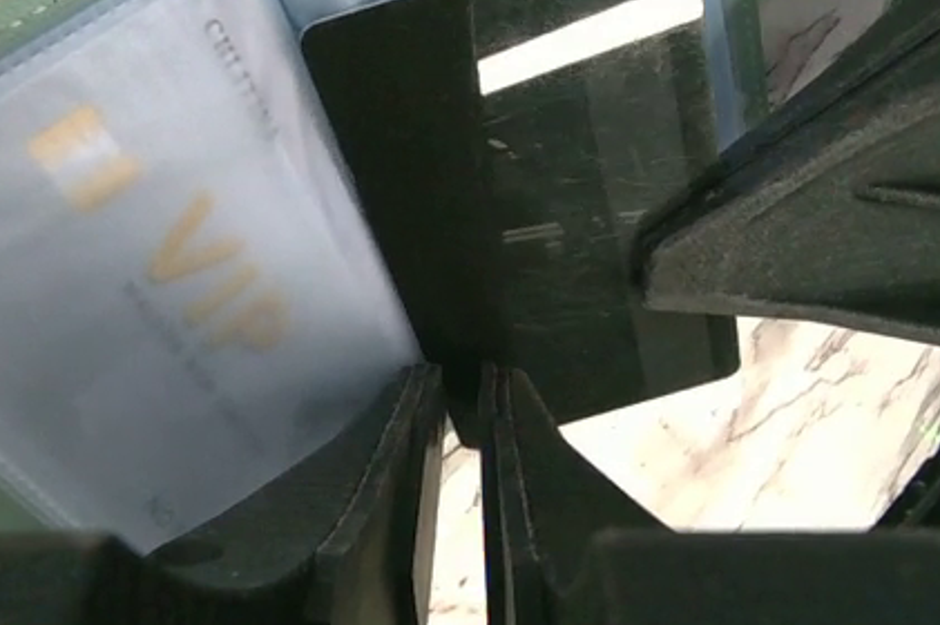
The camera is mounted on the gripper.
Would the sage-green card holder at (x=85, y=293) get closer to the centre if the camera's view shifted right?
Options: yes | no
no
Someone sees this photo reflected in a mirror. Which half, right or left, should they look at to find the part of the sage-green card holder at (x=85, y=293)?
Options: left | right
right
